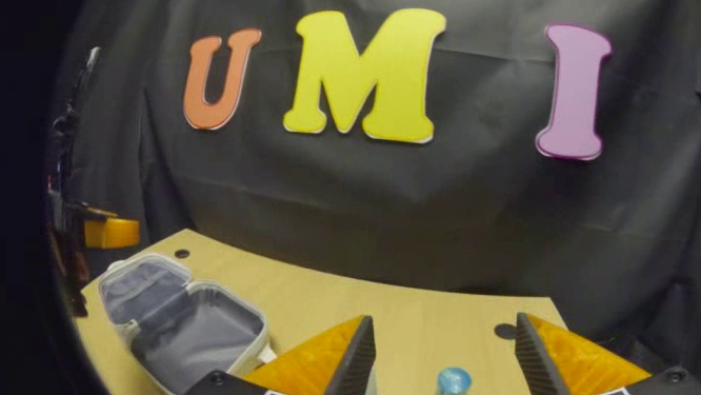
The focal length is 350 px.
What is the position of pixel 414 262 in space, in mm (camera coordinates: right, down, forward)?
(142, 172, 746)

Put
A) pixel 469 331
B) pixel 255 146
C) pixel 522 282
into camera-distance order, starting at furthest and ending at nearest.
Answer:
1. pixel 255 146
2. pixel 522 282
3. pixel 469 331

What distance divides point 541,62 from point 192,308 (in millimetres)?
897

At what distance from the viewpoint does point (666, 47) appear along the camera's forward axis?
45.7cm

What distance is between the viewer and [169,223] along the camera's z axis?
1055 mm

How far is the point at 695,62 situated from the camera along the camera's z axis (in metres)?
0.438

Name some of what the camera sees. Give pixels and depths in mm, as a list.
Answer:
- blue cap [455,380]: 280 mm

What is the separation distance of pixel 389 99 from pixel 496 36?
27.4 centimetres

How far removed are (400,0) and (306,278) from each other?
2.510 feet

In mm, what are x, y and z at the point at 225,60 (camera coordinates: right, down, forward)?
(-388, -424, 837)

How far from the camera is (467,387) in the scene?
10.91 inches

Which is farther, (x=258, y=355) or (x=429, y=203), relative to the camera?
(x=429, y=203)

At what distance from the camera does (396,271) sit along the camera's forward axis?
0.769m

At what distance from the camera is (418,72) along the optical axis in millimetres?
630

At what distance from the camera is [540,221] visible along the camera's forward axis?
0.627 meters

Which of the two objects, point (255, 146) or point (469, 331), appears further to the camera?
point (255, 146)

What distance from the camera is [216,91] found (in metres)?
0.862

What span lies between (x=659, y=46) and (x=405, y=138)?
710 millimetres
